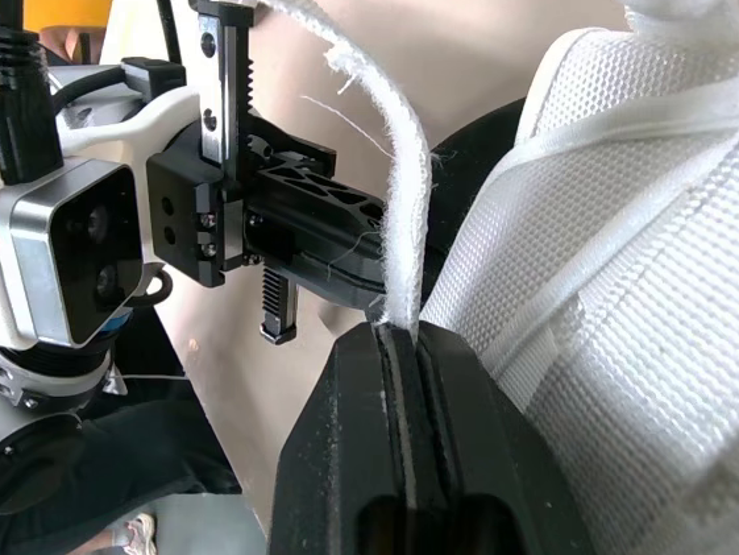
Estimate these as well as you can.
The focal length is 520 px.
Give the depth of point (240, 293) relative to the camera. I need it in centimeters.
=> around 28.5 centimeters
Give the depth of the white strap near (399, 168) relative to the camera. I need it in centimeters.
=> around 10.2 centimeters
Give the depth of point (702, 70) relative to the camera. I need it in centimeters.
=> around 8.6 centimeters
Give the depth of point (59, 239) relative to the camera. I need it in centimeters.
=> around 11.7 centimeters
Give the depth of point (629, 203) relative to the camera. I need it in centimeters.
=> around 8.3 centimeters
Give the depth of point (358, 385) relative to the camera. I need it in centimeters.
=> around 6.8 centimeters
